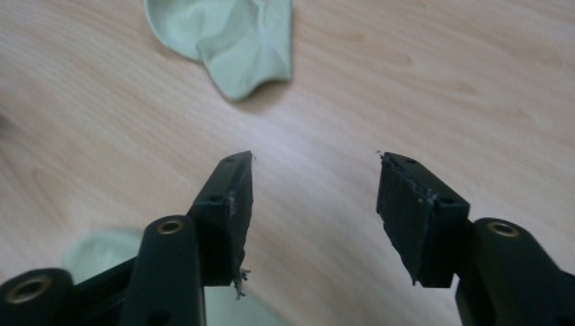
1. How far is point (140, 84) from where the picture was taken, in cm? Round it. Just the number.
22
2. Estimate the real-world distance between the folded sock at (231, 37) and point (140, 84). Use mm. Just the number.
77
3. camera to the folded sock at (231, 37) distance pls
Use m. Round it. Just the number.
0.22
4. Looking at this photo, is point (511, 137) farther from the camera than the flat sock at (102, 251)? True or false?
True.
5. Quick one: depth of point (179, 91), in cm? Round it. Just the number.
22
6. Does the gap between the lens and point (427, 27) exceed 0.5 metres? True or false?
False.
